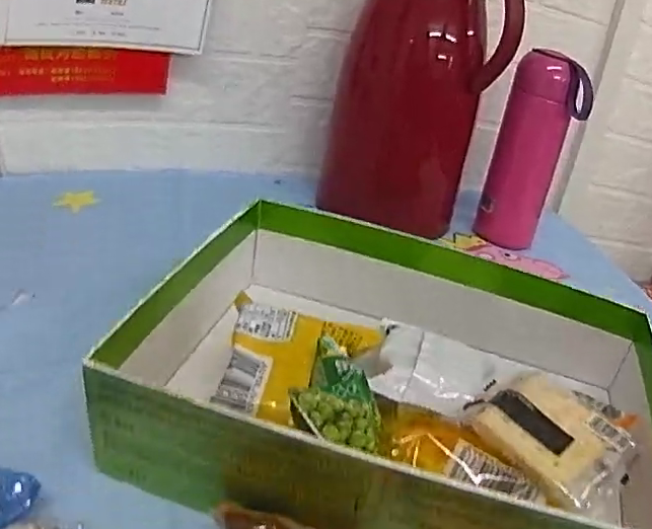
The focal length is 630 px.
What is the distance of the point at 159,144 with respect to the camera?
63.4cm

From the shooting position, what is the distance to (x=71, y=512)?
260mm

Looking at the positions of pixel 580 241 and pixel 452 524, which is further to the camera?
pixel 580 241

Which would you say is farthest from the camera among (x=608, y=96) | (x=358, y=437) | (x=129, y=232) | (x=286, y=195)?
(x=608, y=96)

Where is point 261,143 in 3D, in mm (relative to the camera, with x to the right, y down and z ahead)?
(-69, -130, 656)

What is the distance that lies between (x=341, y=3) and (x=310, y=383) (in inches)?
17.43

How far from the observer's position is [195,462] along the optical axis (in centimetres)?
25.9

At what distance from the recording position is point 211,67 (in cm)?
60.6

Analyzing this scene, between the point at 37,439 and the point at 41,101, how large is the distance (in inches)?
16.10

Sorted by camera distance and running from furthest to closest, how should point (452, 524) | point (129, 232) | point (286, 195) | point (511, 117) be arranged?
1. point (286, 195)
2. point (511, 117)
3. point (129, 232)
4. point (452, 524)

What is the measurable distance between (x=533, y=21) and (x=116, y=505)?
0.630 metres

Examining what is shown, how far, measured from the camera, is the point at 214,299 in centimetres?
39.5

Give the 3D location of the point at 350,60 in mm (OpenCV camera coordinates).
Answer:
(20, -189, 553)

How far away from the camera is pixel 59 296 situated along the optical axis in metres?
0.418

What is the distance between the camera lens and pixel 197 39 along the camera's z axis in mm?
566

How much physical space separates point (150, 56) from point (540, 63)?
0.364 metres

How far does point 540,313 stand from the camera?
1.323 ft

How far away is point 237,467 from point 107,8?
1.540ft

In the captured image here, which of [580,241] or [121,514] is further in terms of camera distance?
[580,241]

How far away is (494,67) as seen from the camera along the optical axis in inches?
19.88

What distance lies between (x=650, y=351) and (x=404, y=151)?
0.934 feet

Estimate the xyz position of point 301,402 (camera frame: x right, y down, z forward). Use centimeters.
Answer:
(-1.0, 5.8, 25.9)
